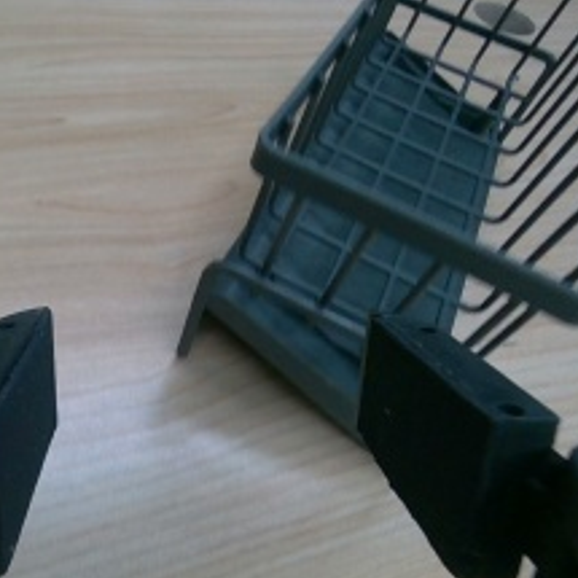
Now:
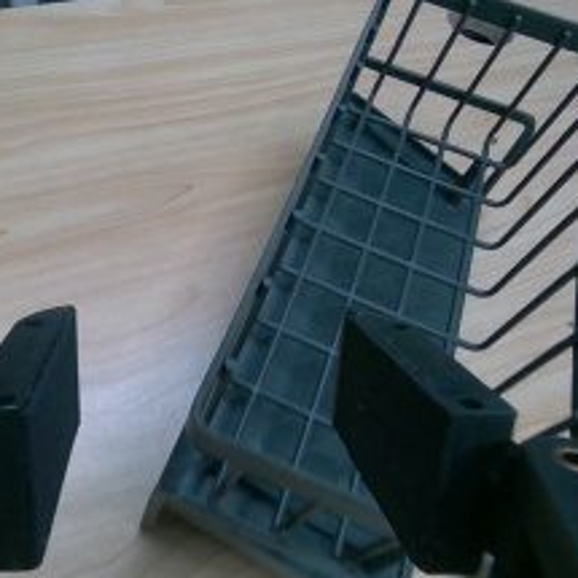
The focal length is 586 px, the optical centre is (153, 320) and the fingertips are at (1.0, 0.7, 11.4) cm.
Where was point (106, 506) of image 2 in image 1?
[144, 336]
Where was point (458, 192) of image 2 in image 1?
[472, 137]
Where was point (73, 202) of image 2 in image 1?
[127, 106]
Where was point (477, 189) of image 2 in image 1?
[492, 136]
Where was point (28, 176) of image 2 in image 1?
[87, 81]
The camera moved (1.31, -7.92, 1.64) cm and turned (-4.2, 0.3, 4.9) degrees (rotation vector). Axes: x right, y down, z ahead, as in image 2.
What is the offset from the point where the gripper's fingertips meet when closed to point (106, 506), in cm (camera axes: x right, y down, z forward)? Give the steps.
Match in image 1: (144, 336)
Lens distortion: small
Corrected for the turn = (144, 336) rotated by (4.2, -0.3, -4.9) degrees = (140, 294)
Parallax in y = 294 - 506 = -212 px
Pixels from centre = 294 - 320 = -26 px
Depth = (focal length * move down - pixels from centre * move ahead) / parallax = (586 * (-7.92) - (-26) * 1.64) / (-212) = (-4641.12 - (-42.64)) / (-212) = -4598.48 / (-212) = 21.7 cm
Right of the camera = (x - centre x) * depth / focal length = (106 - 153) * 21.7 / 586 = -1.7 cm
Down from the camera = (y - centre y) * depth / focal length = (506 - 320) * 21.7 / 586 = 6.9 cm
Offset = (right, down, depth) - fingertips = (-1.7, 6.9, 21.7) - (1.0, 0.7, 11.4) = (-2.7, 6.2, 10.3) cm
Is that point where the fingertips would close? no
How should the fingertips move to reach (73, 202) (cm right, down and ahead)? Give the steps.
Match in image 1: (127, 106)
Lens distortion: small
Corrected for the turn = (127, 106) rotated by (4.2, -0.3, -4.9) degrees = (102, 59)
Parallax in y = 59 - 202 = -143 px
Pixels from centre = 59 - 320 = -261 px
Depth = (focal length * move down - pixels from centre * move ahead) / parallax = (586 * (-7.92) - (-261) * 1.64) / (-143) = (-4641.12 - (-428.04)) / (-143) = -4213.08 / (-143) = 29.5 cm
Right of the camera = (x - centre x) * depth / focal length = (73 - 153) * 29.5 / 586 = -4.0 cm
Down from the camera = (y - centre y) * depth / focal length = (202 - 320) * 29.5 / 586 = -5.9 cm
Offset = (right, down, depth) - fingertips = (-4.0, -5.9, 29.5) - (1.0, 0.7, 11.4) = (-5.0, -6.6, 18.1) cm
Is that point where the fingertips would close? no
